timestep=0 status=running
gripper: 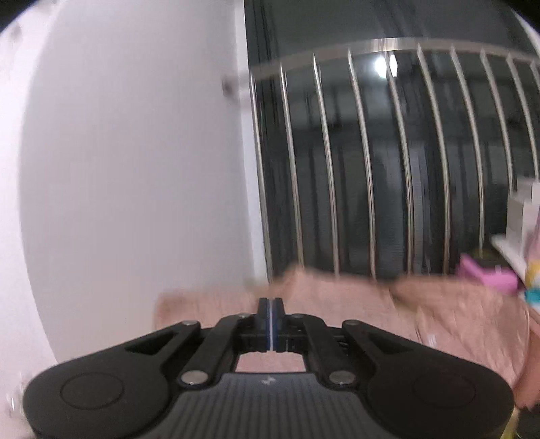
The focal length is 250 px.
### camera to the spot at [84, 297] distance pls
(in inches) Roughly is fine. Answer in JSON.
{"answer_in": 19}

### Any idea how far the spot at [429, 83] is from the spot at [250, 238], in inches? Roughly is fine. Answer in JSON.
{"answer_in": 38}

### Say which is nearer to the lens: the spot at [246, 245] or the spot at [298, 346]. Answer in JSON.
{"answer": "spot at [298, 346]"}

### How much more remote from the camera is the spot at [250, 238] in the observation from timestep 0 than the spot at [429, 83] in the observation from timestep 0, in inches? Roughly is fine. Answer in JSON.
{"answer_in": 21}

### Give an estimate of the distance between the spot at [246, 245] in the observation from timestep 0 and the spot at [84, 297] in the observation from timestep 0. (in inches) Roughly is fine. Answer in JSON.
{"answer_in": 28}

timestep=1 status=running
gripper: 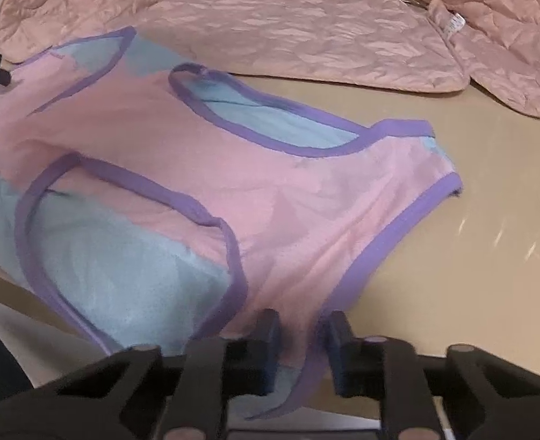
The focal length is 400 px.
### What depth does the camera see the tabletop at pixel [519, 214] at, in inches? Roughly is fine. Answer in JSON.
{"answer_in": 9}

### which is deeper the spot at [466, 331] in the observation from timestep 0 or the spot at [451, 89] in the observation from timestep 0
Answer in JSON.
{"answer": "spot at [451, 89] in the observation from timestep 0"}

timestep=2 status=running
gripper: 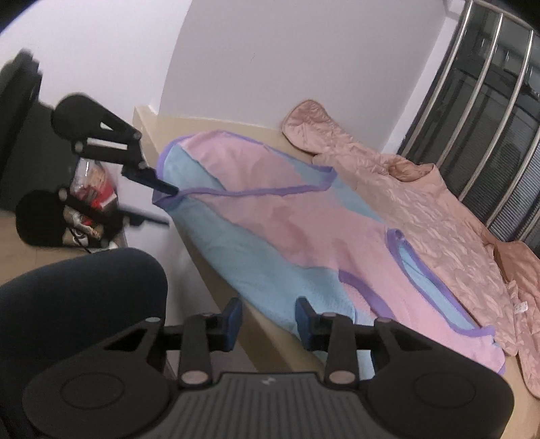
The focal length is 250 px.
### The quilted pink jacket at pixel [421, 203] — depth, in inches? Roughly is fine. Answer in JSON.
{"answer_in": 22}

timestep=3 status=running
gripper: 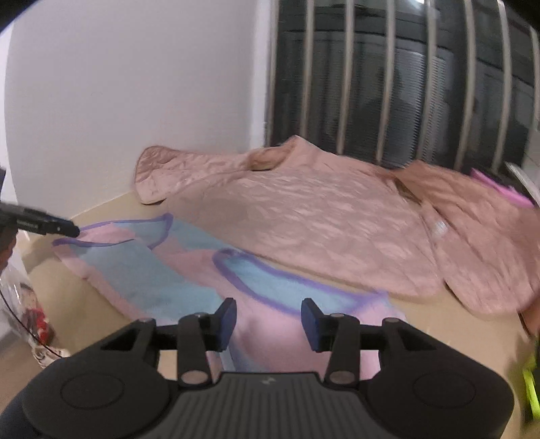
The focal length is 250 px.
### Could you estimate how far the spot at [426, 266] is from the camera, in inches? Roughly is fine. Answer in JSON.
{"answer_in": 13}

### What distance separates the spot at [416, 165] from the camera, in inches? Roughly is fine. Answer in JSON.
{"answer_in": 20}

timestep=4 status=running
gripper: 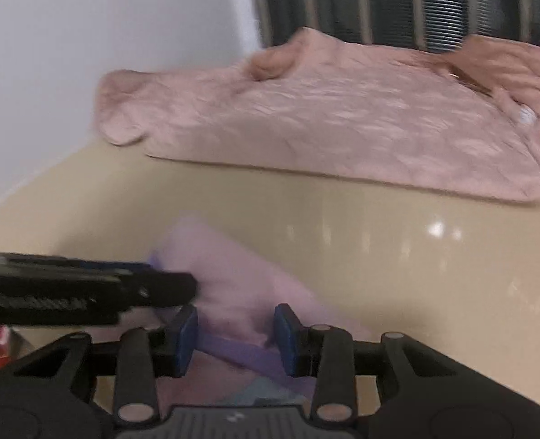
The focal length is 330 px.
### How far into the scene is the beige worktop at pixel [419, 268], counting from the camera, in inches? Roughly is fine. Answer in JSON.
{"answer_in": 8}

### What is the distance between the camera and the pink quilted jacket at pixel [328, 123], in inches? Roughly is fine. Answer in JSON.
{"answer_in": 17}

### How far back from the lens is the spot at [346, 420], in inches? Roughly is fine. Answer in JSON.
{"answer_in": 2}

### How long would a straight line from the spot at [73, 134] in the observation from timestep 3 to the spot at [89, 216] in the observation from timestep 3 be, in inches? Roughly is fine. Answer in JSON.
{"answer_in": 8}

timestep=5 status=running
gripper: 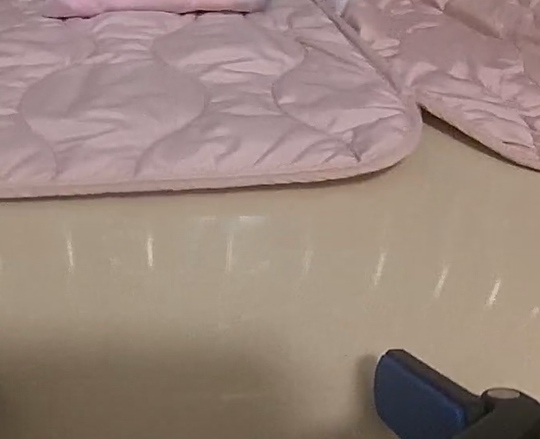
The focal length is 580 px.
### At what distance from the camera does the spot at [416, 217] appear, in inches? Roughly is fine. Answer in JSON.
{"answer_in": 9}

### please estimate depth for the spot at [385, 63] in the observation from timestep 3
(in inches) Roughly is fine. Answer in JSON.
{"answer_in": 21}

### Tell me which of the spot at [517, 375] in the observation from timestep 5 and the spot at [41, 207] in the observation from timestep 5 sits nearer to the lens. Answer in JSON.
{"answer": "spot at [517, 375] in the observation from timestep 5"}

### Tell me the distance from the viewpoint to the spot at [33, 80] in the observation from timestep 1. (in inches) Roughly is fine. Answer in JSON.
{"answer_in": 15}

